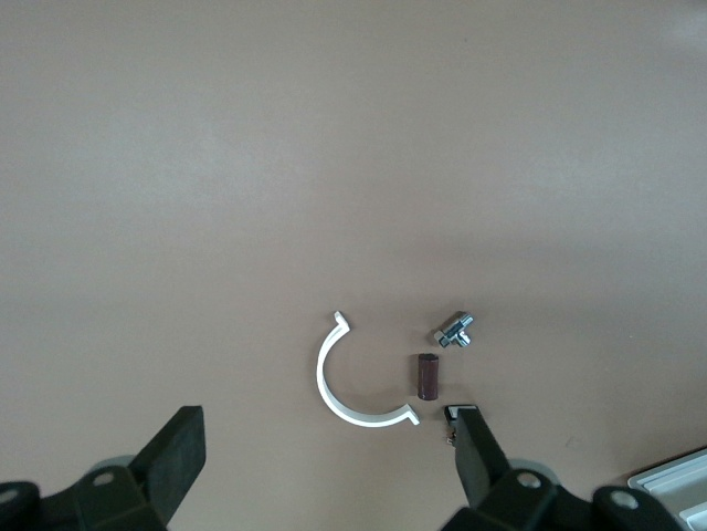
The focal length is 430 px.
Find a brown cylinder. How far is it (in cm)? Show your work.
Location: (428, 362)
Opposite edges: (428, 353), (428, 399)
Size in pixels = 399 − 353 = 46 px
Actual size ≈ 6.7 cm
Distance from the camera = focal length × actual size / size in pixels = 430 × 6.7 / 46 = 62.6 cm
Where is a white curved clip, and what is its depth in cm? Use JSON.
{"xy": [361, 419], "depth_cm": 61.9}
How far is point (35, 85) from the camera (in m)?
0.554
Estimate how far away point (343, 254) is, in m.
0.600
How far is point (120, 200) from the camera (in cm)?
57.9
